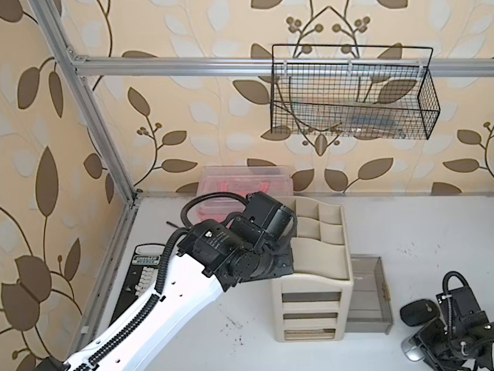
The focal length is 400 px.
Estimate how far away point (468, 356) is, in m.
0.65
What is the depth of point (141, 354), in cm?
43.3
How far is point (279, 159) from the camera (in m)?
1.17
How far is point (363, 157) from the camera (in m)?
1.16
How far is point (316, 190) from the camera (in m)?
1.26
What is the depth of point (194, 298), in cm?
46.2
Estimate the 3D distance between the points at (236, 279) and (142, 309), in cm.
11.9
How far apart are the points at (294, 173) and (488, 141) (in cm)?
55.9
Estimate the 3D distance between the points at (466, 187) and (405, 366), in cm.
64.7
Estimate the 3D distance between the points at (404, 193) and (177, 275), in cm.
94.9
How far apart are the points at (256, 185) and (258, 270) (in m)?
0.59
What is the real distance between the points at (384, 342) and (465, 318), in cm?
27.2
